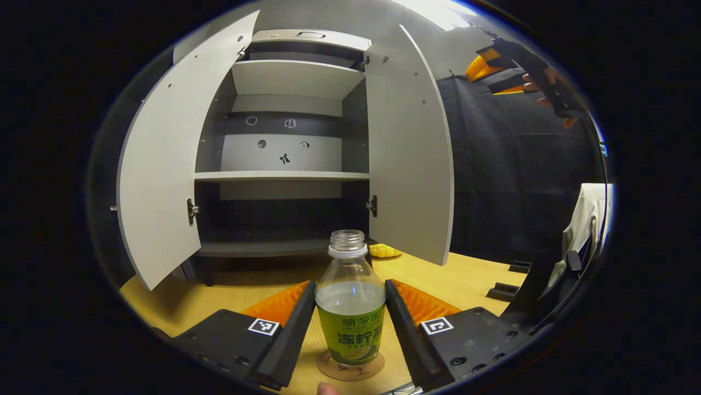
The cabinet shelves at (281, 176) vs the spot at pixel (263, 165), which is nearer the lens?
The cabinet shelves at (281, 176)

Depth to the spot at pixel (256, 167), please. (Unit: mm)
594 millimetres

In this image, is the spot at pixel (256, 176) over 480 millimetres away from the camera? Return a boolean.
False

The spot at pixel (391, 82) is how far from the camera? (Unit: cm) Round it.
35 centimetres

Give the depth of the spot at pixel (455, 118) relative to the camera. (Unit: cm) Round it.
95 centimetres

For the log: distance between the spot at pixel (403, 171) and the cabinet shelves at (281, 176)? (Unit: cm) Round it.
27 centimetres

